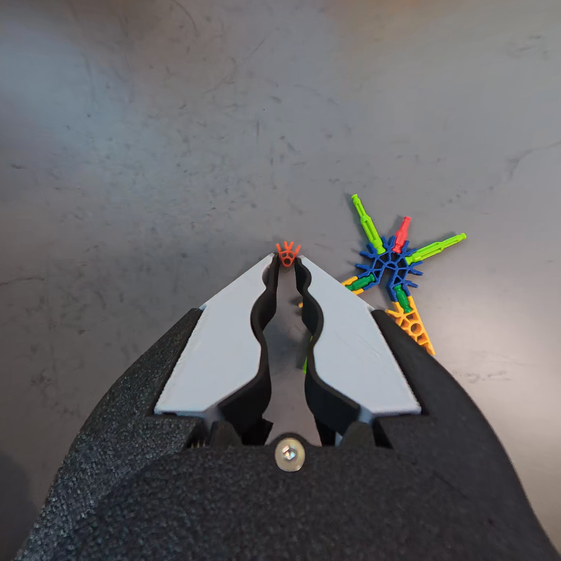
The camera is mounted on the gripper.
Operator: i need the depth for the spot at pixel (43, 6)
A rough figure will do. Don't use digits.
Robot: sixteen centimetres
Operator: From the camera, how far is the small toy build at (391, 266)? A rough figure will do. Don't use digits.
Robot: fifteen centimetres
Operator: Distance of the spot at pixel (272, 24) from camera < 30 centimetres? Yes or no?
Robot: yes
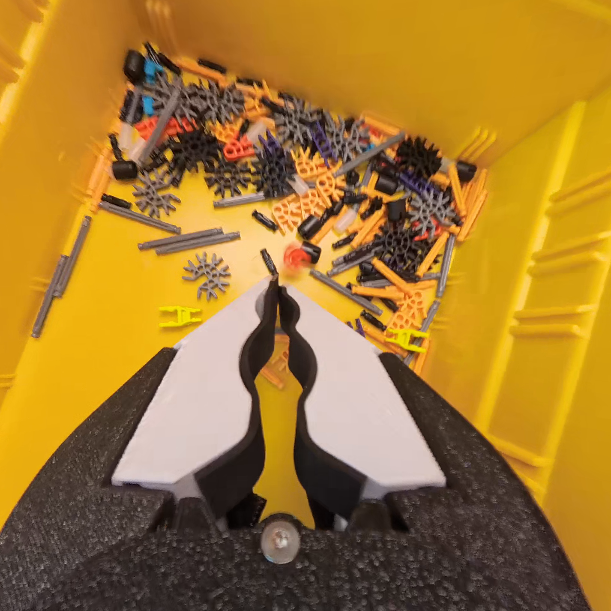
Operator: i need the depth for the small black rod at (268, 262)
A rough figure will do. Don't use digits.
Robot: seventeen centimetres
Operator: From the camera, how far is the deep bin at (2, 176)? A rough figure will do. Don't use digits.
Robot: twelve centimetres
Operator: Distance of the spot at pixel (435, 343) from camera < 40 centimetres? Yes or no?
Robot: yes
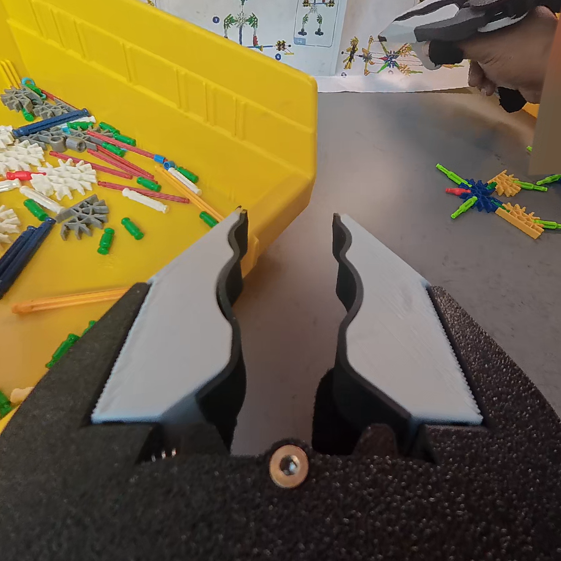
Operator: i need the depth for the spot at pixel (38, 60)
A rough figure will do. Don't use digits.
Robot: twenty-seven centimetres
Operator: From the camera, how far is the yellow bin at (163, 66)? A rough figure will do. Don't use digits.
Robot: twenty-one centimetres
Operator: Distance of the grey bench at (548, 351) from camera < 50 centimetres? Yes or no?
Robot: yes
